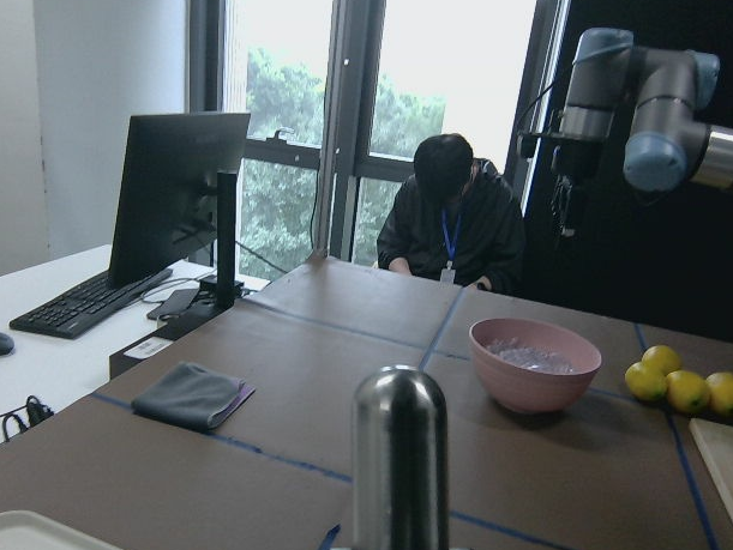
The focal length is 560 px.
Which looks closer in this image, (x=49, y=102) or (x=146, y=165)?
(x=146, y=165)

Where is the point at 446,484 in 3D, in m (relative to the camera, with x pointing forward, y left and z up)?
(0.137, -0.020, -0.052)

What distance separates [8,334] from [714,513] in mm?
1229

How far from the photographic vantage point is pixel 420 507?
0.429ft

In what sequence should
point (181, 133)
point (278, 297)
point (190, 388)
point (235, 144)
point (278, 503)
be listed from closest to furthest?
1. point (278, 503)
2. point (190, 388)
3. point (181, 133)
4. point (278, 297)
5. point (235, 144)

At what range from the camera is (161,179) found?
3.482ft

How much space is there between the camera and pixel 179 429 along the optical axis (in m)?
0.709

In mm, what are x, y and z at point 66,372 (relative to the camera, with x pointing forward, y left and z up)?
(1002, 543, -176)

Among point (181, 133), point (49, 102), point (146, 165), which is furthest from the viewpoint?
point (49, 102)

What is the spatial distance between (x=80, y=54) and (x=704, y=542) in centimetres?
240.0

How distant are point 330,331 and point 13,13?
175.2 cm

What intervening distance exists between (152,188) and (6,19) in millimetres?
1422

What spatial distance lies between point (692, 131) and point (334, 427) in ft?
2.009

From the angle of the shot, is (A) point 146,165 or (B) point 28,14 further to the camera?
(B) point 28,14

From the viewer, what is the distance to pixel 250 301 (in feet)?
3.762

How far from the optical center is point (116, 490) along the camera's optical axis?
0.595m

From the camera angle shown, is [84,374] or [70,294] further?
[70,294]

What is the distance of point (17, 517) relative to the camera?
1.757 feet

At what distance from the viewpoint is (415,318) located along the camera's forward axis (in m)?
1.155

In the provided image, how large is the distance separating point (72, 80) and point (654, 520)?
7.568 feet

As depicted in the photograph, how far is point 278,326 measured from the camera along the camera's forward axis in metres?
1.042

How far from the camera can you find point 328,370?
902 millimetres

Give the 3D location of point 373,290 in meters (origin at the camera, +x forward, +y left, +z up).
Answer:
(1.294, -0.017, -0.036)
